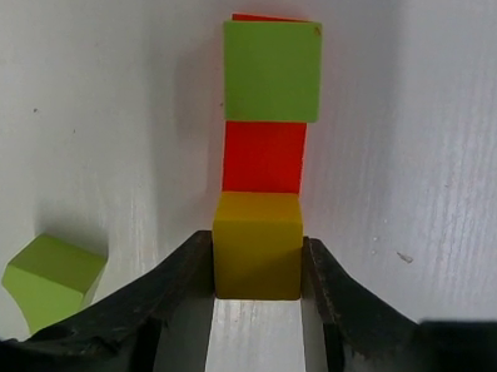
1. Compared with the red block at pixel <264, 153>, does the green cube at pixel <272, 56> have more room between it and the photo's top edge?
no
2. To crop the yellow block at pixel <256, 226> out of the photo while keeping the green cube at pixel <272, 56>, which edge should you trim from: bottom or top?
bottom
